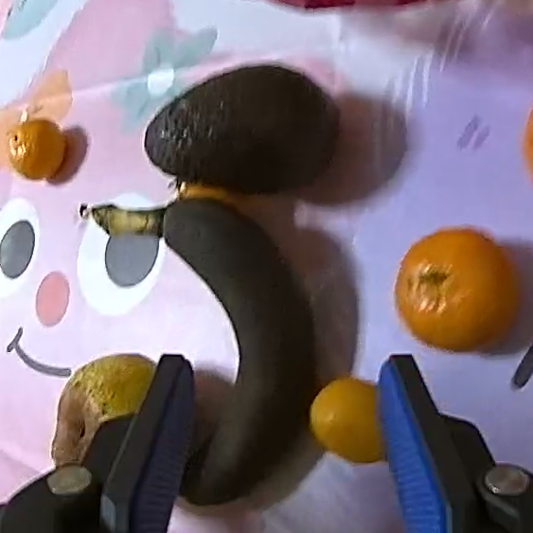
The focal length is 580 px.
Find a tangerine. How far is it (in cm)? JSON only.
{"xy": [459, 283], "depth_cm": 18.4}
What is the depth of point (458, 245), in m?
0.190
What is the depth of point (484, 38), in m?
0.241
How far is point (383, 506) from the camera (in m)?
0.207
